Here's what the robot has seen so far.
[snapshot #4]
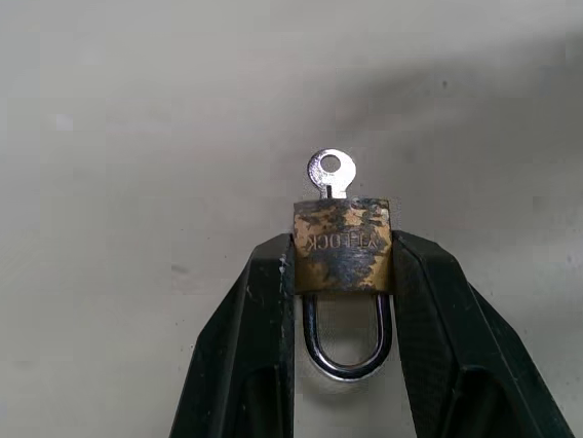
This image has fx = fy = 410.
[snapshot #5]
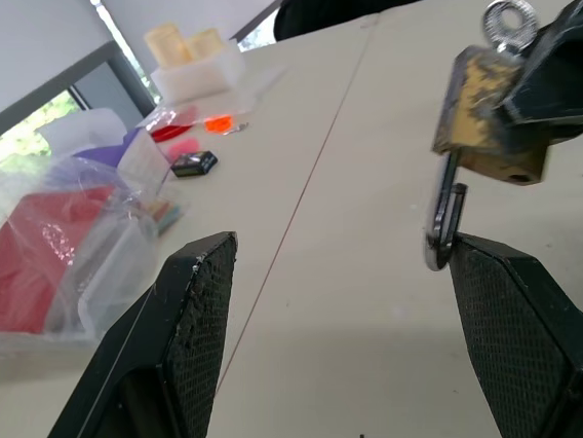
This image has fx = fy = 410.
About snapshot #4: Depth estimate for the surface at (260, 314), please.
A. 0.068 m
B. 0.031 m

A

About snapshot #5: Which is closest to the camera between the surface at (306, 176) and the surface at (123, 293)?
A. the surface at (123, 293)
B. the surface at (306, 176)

A

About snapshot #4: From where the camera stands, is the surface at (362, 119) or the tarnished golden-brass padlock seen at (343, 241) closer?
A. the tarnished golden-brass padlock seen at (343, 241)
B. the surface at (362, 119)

A

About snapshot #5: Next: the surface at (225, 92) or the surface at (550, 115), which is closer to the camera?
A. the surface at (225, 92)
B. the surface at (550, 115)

B

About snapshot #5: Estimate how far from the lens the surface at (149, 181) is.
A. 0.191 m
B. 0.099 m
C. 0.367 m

C

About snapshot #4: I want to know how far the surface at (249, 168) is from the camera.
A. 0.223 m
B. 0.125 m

B

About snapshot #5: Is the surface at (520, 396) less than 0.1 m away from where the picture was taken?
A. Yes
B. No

A

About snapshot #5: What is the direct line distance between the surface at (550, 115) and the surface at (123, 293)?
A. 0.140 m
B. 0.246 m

B

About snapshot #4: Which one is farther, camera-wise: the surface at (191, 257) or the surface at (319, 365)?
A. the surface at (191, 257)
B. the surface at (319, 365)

A

